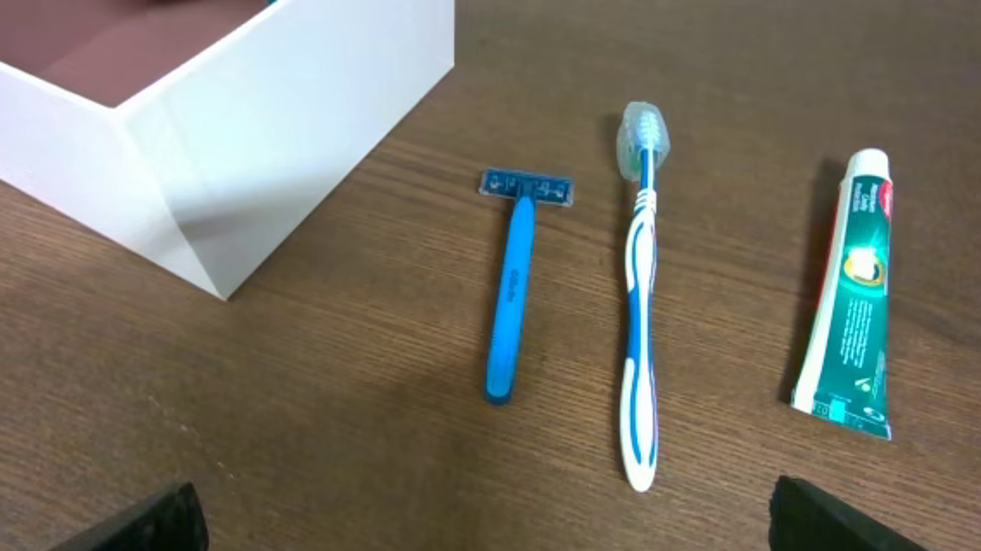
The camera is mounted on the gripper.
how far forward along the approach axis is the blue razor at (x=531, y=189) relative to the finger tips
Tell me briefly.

I'd say 0.188 m.

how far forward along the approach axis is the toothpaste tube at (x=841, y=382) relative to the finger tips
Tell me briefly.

I'd say 0.108 m.

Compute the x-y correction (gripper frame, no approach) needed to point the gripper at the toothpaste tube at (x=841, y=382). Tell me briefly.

Shift 0.138 m right and 0.041 m down.

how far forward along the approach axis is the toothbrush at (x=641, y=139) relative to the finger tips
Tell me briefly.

I'd say 0.201 m.

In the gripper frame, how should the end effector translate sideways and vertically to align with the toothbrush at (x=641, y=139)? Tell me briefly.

Go 0.078 m right and 0.035 m up.

